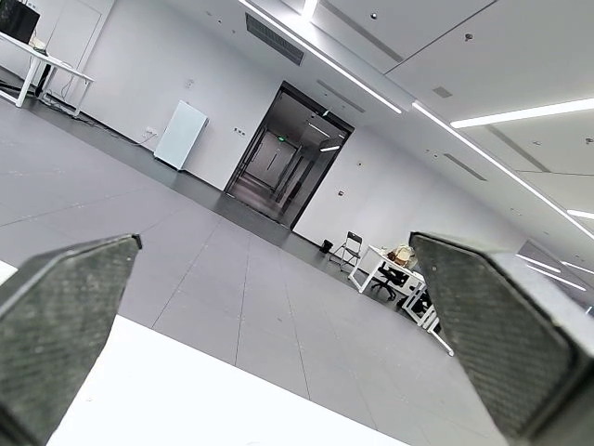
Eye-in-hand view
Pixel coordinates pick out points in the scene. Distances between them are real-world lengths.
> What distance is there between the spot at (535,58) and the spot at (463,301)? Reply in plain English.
Measured in 3D, the distance from the spot at (535,58) to the spot at (463,301) is 3.22 meters.
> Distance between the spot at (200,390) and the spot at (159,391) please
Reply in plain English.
Taking depth into account, the spot at (200,390) and the spot at (159,391) are 0.05 meters apart.
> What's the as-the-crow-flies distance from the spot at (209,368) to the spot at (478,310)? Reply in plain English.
Straight-line distance, the spot at (209,368) to the spot at (478,310): 0.42 meters.
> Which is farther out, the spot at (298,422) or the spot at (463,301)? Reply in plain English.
Comparing how far the spot at (298,422) and the spot at (463,301) are from the camera, the farther is the spot at (298,422).
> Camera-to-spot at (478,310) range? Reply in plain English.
The z-distance from the camera to the spot at (478,310) is 0.06 meters.
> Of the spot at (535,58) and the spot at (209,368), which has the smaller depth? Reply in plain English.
From the camera's viewpoint, the closer of the spot at (535,58) and the spot at (209,368) is the spot at (209,368).
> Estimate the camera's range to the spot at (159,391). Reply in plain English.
As far as I can tell, the spot at (159,391) is 0.34 meters from the camera.
